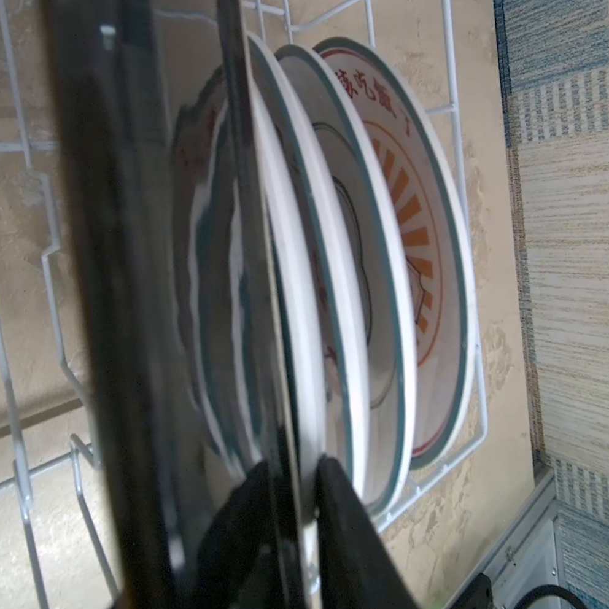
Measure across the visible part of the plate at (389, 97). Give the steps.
Physical size ≈ 13.7 cm
Opposite edges: (370, 49), (458, 431)
Size in pixels = √((458 − 370)² + (431 − 49)²) = 392 px
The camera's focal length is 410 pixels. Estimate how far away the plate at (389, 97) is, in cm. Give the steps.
Depth = focal length × physical size ÷ size in pixels = 410 × 13.7 ÷ 392 = 14.3 cm
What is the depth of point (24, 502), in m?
0.217
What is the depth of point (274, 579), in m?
0.068
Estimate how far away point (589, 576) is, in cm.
60.4
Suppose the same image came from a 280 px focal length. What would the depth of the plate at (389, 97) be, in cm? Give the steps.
Depth = focal length × physical size ÷ size in pixels = 280 × 13.7 ÷ 392 = 9.8 cm
